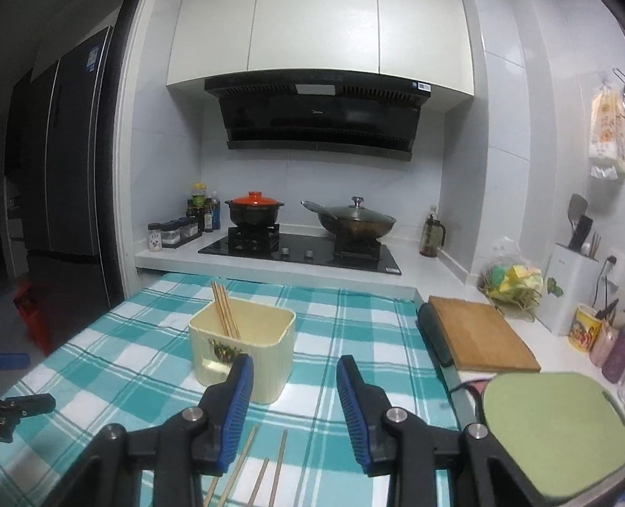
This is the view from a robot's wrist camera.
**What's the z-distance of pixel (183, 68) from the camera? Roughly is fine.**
35 in, roughly.

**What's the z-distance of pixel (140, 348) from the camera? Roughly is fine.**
19 in, roughly.

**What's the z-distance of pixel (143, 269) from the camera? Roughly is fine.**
37 in, roughly.

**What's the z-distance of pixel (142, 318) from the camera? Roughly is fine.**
24 in, roughly.

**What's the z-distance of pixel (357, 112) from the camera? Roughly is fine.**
42 in, roughly.

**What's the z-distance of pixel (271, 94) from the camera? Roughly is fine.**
41 in, roughly.

